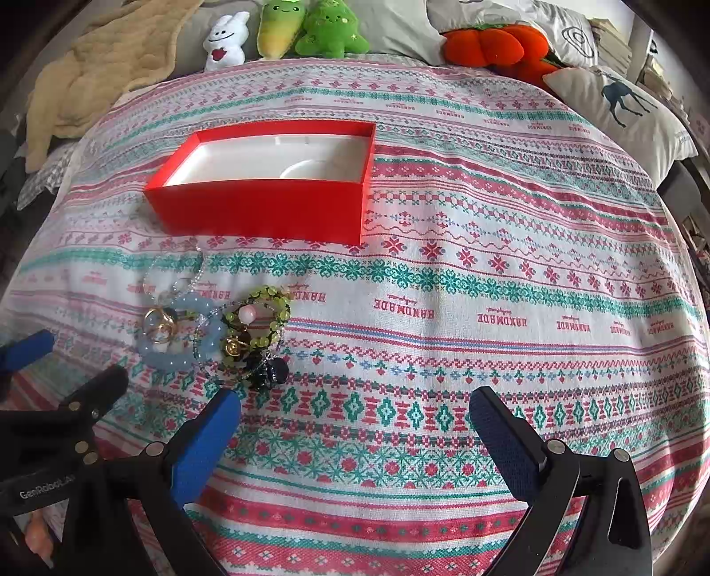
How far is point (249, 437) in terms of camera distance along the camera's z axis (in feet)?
0.429

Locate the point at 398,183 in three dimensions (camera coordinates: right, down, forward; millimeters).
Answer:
(39, -120, 232)

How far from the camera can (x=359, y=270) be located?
188 millimetres

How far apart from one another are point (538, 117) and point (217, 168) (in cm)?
44.1

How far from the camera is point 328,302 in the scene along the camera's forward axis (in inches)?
6.87

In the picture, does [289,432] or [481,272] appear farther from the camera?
[481,272]

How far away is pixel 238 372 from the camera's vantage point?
0.514ft

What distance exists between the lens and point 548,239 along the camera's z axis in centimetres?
21.3

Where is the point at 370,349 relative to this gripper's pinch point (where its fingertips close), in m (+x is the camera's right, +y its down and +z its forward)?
(0.007, -0.014, 0.036)

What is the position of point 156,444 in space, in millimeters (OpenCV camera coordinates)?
(-62, 42, 61)

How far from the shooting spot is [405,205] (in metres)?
0.217

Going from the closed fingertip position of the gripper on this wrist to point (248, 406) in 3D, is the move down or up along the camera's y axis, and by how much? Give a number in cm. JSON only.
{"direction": "down", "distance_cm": 1.9}

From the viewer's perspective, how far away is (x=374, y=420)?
140 millimetres

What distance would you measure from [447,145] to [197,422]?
0.337m

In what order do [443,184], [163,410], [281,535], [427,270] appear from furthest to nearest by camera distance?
[443,184] > [427,270] > [163,410] > [281,535]

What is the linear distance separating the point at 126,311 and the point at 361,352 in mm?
198

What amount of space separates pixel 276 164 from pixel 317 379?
17.1cm

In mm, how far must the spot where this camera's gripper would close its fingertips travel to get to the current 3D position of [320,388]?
30

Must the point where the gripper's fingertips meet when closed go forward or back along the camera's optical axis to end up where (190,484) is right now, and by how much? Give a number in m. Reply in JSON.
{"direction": "back", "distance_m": 0.071}

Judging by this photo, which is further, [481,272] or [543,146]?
[543,146]

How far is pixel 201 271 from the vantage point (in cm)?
18.6

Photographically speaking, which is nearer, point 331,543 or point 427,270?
point 331,543

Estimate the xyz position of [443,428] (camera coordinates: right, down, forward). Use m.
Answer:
(0.050, 0.067, 0.142)

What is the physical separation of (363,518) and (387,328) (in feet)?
0.373

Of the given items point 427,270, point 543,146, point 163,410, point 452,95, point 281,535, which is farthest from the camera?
point 452,95

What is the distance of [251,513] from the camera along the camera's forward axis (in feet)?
0.351

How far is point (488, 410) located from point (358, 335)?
0.096 metres
